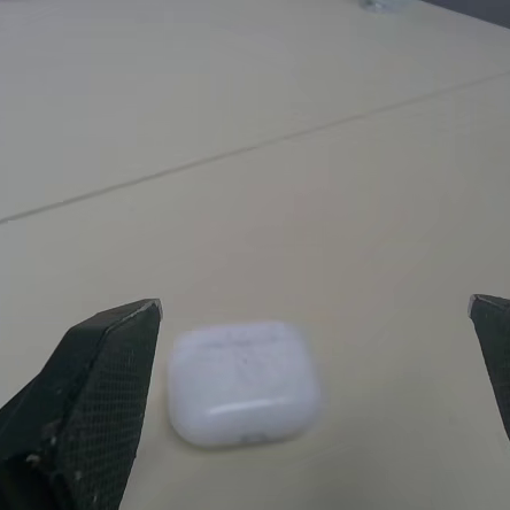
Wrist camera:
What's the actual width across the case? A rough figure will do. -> Approximately 5 cm.
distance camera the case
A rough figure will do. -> It's roughly 16 cm from the lens.
